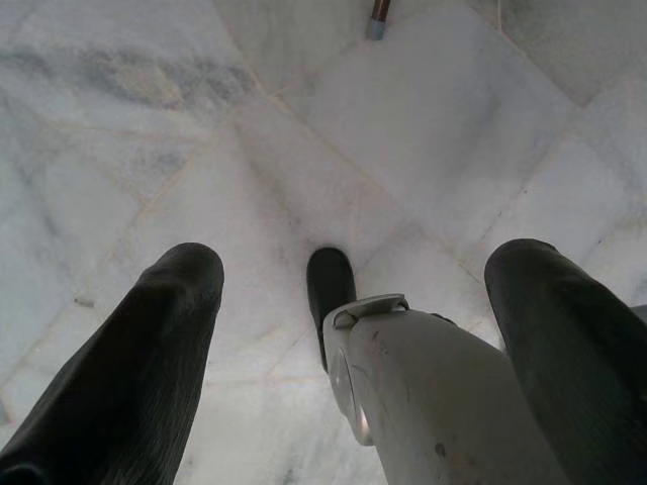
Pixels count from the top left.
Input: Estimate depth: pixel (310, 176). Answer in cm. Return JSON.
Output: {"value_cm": 59.0}
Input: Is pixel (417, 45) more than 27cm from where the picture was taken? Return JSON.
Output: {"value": true}
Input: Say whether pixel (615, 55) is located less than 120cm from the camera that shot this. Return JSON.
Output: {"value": true}
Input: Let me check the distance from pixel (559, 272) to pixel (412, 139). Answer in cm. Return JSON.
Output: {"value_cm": 53.4}
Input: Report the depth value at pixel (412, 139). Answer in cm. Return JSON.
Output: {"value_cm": 58.8}
